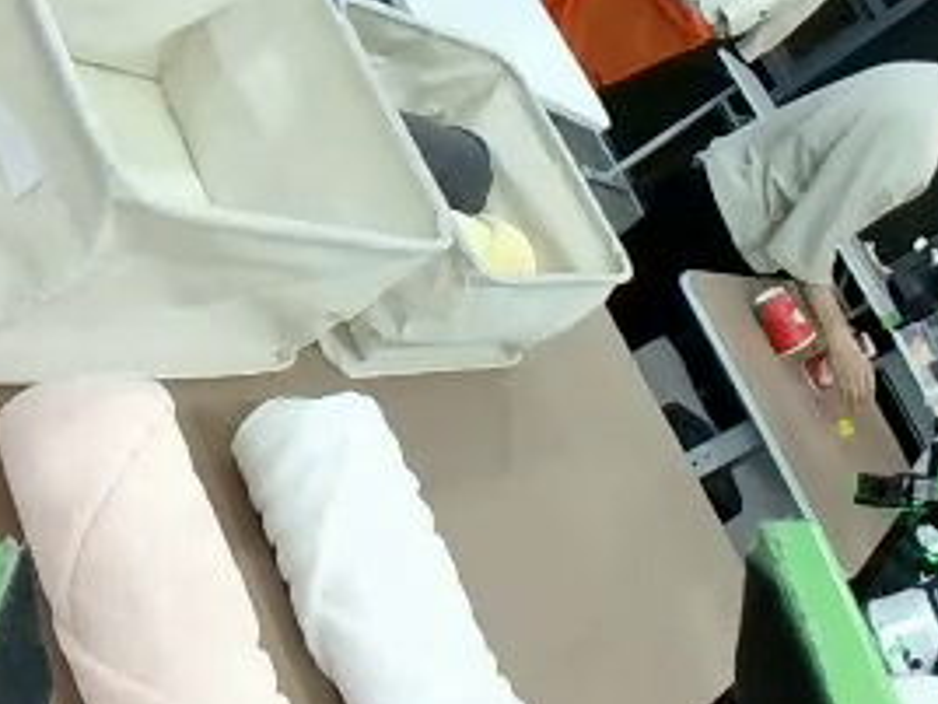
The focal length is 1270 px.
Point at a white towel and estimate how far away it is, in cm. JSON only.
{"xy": [383, 604], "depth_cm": 57.7}
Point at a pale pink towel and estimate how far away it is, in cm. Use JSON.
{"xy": [155, 628], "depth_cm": 45.2}
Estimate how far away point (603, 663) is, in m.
0.837
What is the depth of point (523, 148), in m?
1.017
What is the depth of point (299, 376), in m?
0.733
